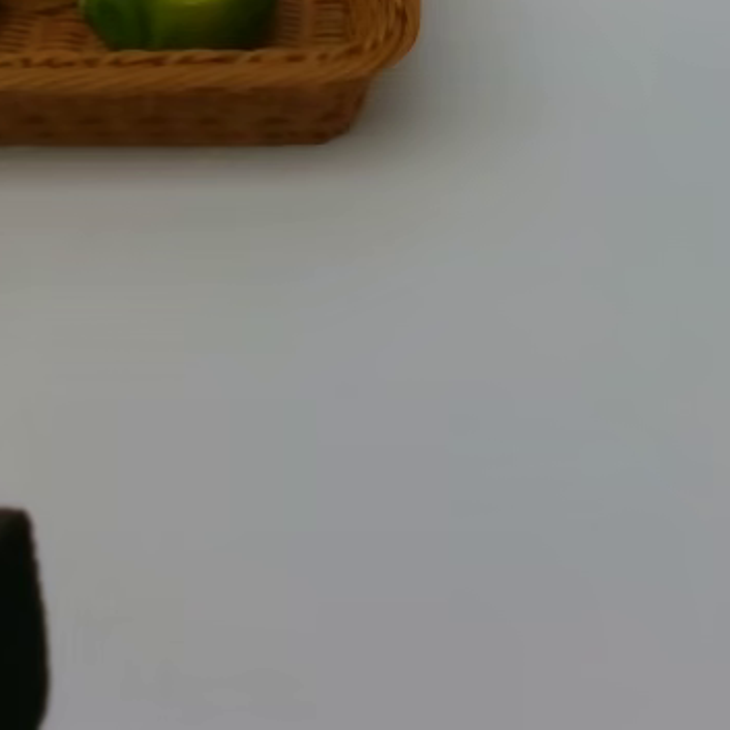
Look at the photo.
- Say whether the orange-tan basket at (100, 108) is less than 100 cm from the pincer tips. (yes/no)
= yes
